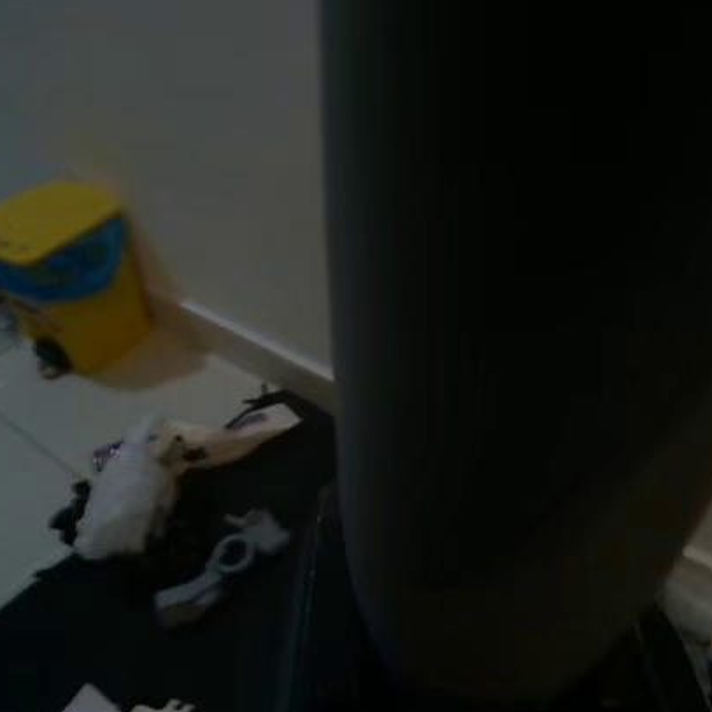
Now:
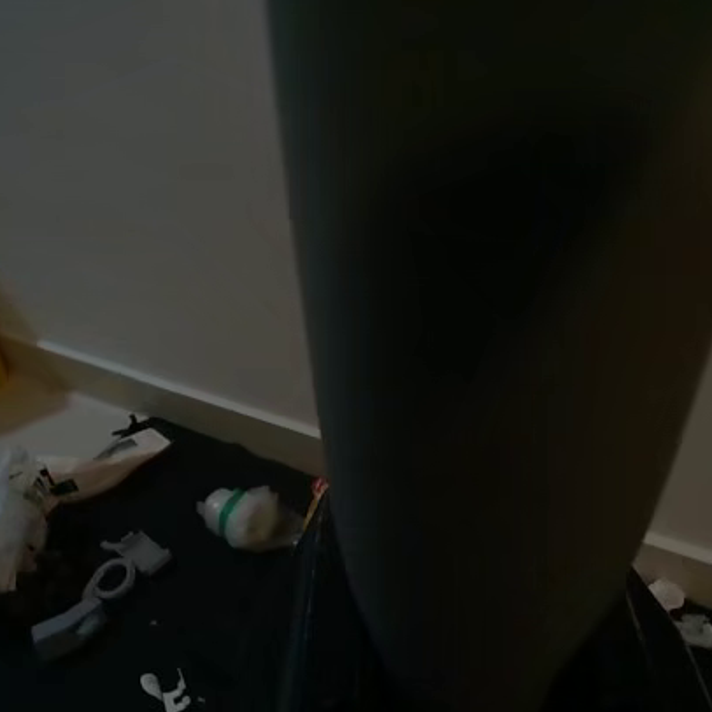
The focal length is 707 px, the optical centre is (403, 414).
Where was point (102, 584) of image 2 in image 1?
[224, 559]
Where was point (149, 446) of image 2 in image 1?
[279, 422]
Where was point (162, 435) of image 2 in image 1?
[292, 412]
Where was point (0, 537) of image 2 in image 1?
[135, 501]
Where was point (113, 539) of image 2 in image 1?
[236, 513]
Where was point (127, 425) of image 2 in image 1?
[258, 394]
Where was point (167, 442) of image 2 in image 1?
[297, 420]
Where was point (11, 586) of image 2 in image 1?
[140, 549]
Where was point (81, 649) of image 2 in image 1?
[199, 621]
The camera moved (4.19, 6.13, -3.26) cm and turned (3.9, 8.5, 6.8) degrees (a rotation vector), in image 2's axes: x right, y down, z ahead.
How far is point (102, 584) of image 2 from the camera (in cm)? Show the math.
Same point in image 1: (224, 559)
Lens distortion: small
Corrected for the turn = (224, 559) rotated by (-3.9, -8.5, -6.8) degrees = (126, 647)
Parallax in y = 647 - 584 = 63 px
Pixels from centre = 647 - 414 = 233 px
Depth = (focal length * move down - pixels from centre * move ahead) / parallax = (707 * 6.13 - 233 * (-3.26)) / 63 = (4333.91 - (-759.58)) / 63 = 5093.49 / 63 = 80.8 cm
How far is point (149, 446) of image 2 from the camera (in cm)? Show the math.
Same point in image 1: (279, 422)
Lens distortion: small
Corrected for the turn = (279, 422) rotated by (-3.9, -8.5, -6.8) degrees = (172, 493)
Parallax in y = 493 - 446 = 47 px
Pixels from centre = 493 - 414 = 79 px
Depth = (focal length * move down - pixels from centre * move ahead) / parallax = (707 * 6.13 - 79 * (-3.26)) / 47 = (4333.91 - (-257.54)) / 47 = 4591.45 / 47 = 97.7 cm
